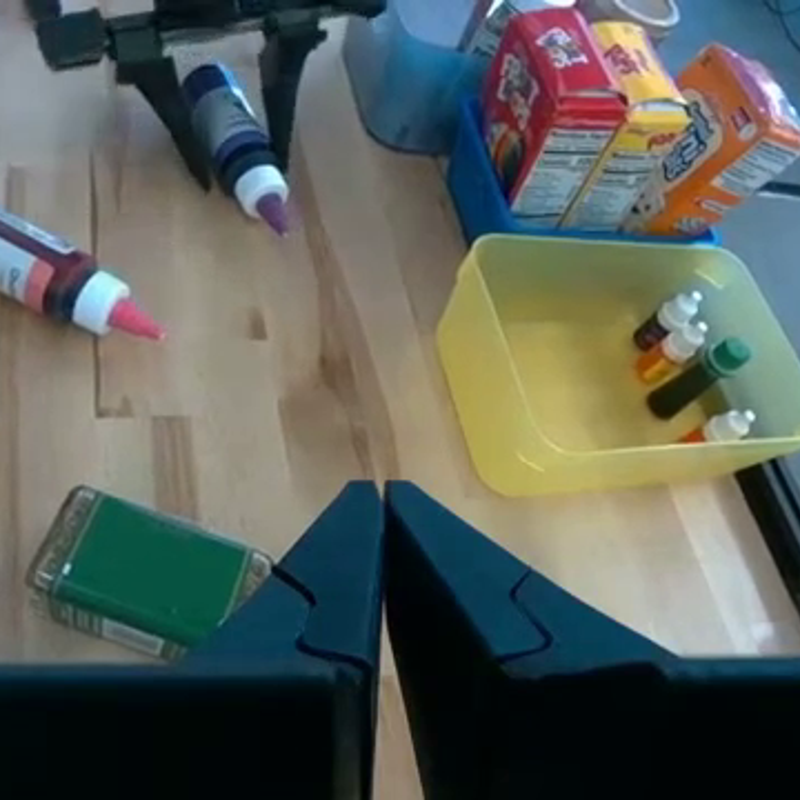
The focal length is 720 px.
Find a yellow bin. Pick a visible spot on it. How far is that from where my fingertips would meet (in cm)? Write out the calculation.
Where the fingertips would meet: at (395, 520), depth: about 10.9 cm
Yellow bin: at (510, 401), depth: about 33.1 cm
Forward = object depth - fingertip depth = 33.1 - 10.9 = 22.2 cm
Right of the fingertips: about 7.4 cm
Down from the fingertips: about -1.7 cm
Straight-line distance = sqrt(forward^2 + right^2 + down^2) = sqrt(22.2^2 + 7.4^2 + (-1.7)^2) = 23.5 cm
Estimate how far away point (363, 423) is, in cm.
36.7
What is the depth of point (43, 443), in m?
0.317
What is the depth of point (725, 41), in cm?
269.9
